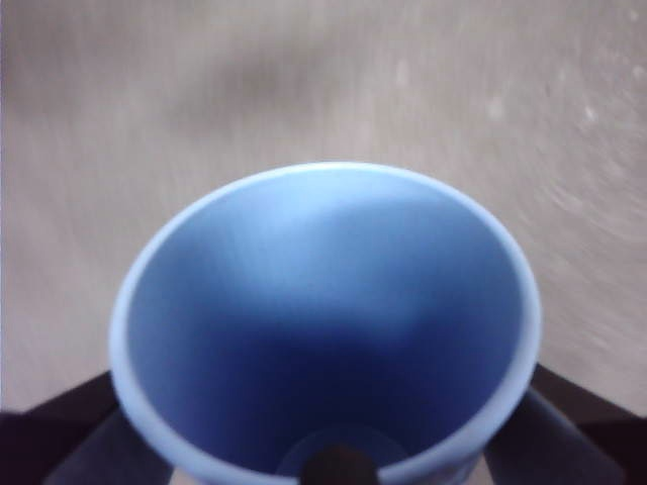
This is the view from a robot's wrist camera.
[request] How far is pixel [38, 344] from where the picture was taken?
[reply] Somewhere near 204 mm.
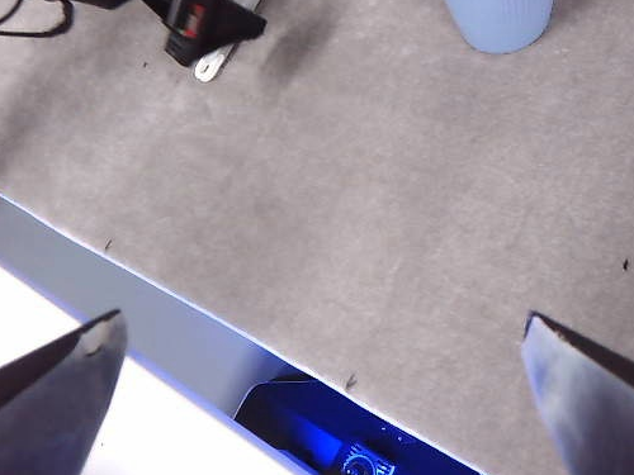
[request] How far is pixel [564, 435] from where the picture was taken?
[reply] Somewhere near 97 mm.
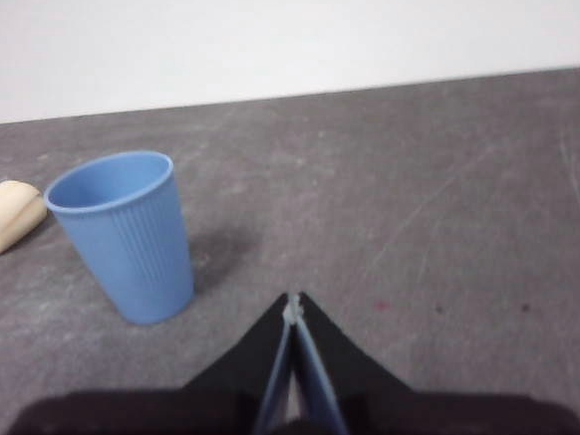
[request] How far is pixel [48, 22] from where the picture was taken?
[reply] Somewhere near 775 mm.
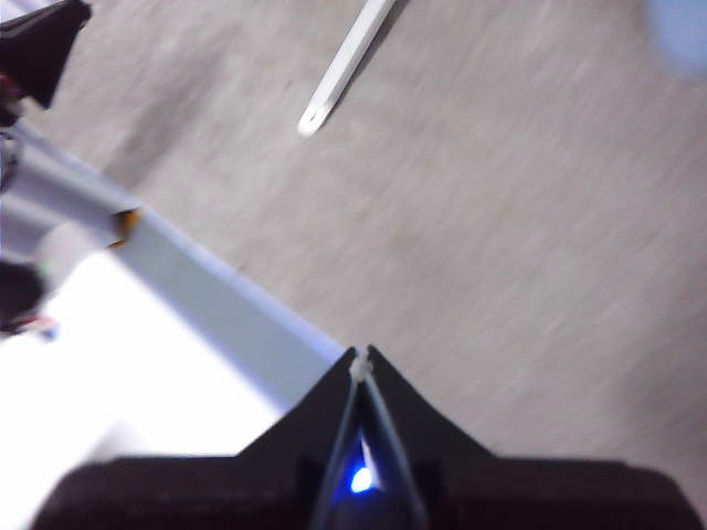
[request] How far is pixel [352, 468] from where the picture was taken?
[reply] Somewhere near 95 mm.
